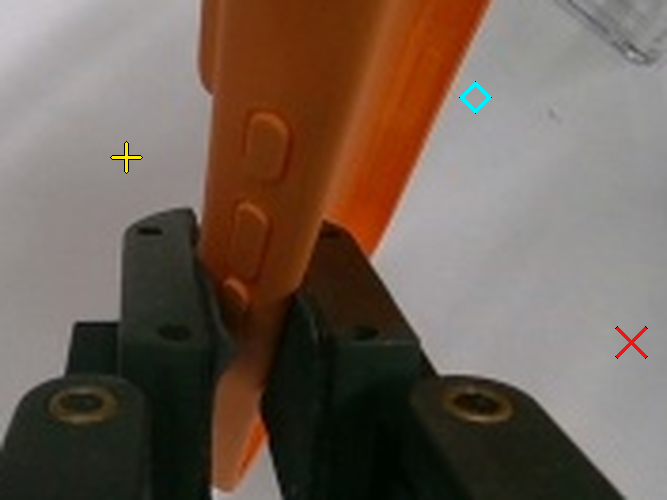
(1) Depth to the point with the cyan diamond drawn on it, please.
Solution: 27.0 centimeters
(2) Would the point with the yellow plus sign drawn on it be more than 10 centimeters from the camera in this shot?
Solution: Yes
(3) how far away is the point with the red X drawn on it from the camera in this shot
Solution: 25.4 centimeters
